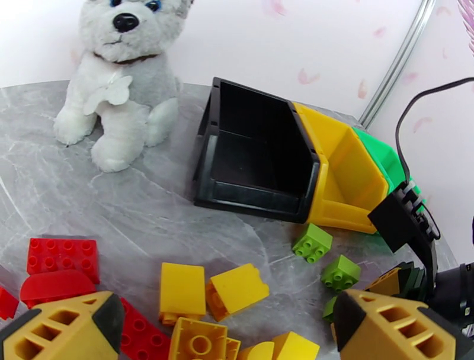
Bucketing x into two bins where bin 0 is the left half, which does the plush fall in, column 1 or column 0?
A: column 0
B: column 1
Answer: A
After mirroring the image left-to-right, on which side of the gripper, right or left, would the plush sit?
A: right
B: left
Answer: A
